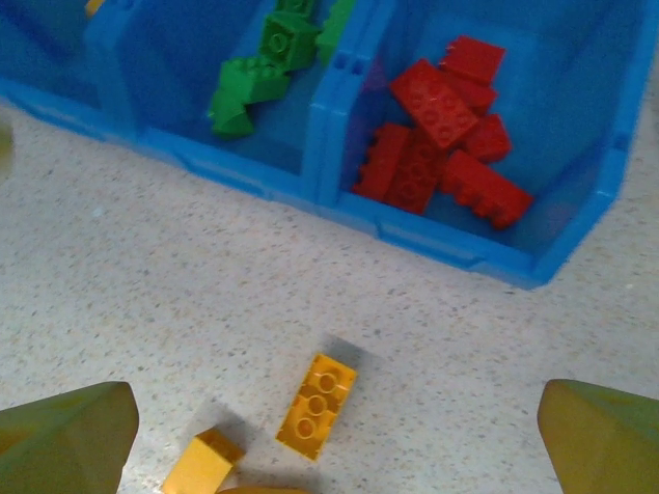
Comparing the surface at column 305, row 429 with the surface at column 5, row 314, the nearer to the camera is the surface at column 305, row 429.
Measured from the camera, the surface at column 493, row 361 is 286 mm away.
Out of the surface at column 302, row 91 and the surface at column 569, row 436, closest to the camera is the surface at column 569, row 436.
Measured from the camera, the surface at column 253, row 82 is 306 mm away.
The 3D distance between the surface at column 408, row 416 and the surface at column 493, row 361 comes to 72 mm.
The camera's distance to the surface at column 408, row 416 comes out to 281 mm.
The real-world distance between the surface at column 253, row 82 and the surface at column 302, row 91 is approximately 57 mm.
